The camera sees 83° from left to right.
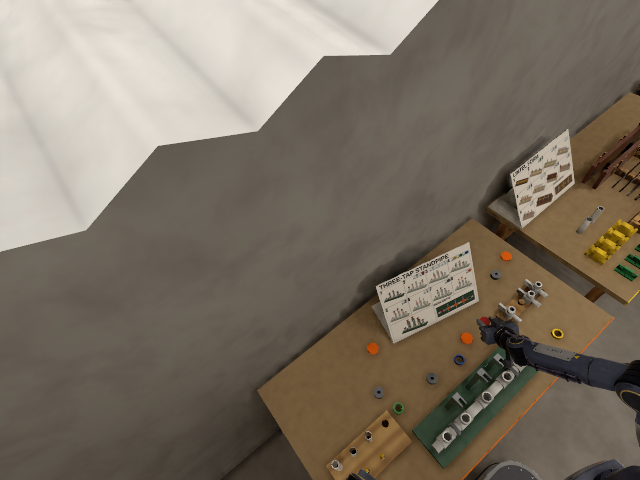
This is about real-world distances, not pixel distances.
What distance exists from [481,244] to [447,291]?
38.7 centimetres

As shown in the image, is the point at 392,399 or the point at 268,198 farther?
the point at 392,399

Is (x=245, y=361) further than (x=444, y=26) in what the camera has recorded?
Yes

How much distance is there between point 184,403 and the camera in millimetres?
1219

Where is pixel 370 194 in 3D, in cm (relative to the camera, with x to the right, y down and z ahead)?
(15.6, -14.1, 112.2)

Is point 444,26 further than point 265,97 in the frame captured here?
Yes

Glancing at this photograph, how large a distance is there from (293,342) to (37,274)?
992 mm

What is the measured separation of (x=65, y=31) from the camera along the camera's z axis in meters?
0.17

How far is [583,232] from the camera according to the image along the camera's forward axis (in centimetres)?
169.7

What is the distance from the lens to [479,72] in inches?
42.27

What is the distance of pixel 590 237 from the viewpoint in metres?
1.68

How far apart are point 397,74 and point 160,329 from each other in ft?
2.78

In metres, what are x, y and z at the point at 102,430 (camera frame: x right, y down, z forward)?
(-0.612, 0.536, 1.022)

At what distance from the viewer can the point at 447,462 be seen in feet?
4.09

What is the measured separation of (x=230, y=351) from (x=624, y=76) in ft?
8.12

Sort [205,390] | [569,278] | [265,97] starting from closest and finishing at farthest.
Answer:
[265,97] → [205,390] → [569,278]

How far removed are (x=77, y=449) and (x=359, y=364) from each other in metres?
0.97

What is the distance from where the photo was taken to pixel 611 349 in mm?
2131

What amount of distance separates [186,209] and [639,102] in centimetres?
266.5

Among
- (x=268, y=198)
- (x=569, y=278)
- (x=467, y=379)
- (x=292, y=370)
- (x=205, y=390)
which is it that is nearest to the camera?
(x=268, y=198)

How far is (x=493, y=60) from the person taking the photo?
108.0cm

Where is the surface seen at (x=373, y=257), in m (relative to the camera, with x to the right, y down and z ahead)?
(0.211, 0.069, 1.431)

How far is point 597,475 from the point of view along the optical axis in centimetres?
104.5
